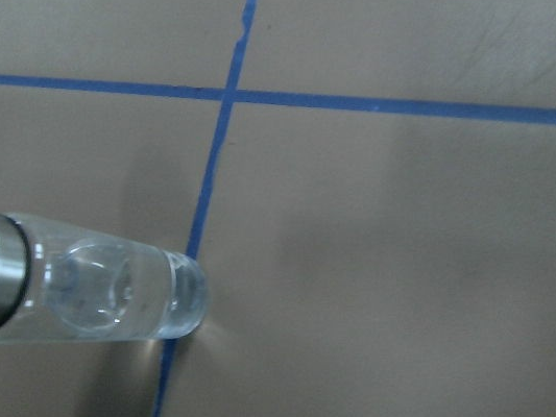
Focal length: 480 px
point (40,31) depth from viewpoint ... 454 millimetres.
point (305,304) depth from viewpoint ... 317 millimetres.
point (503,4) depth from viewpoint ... 310 millimetres.
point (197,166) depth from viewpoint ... 366 millimetres.
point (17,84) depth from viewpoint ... 450 millimetres.
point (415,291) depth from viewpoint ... 295 millimetres.
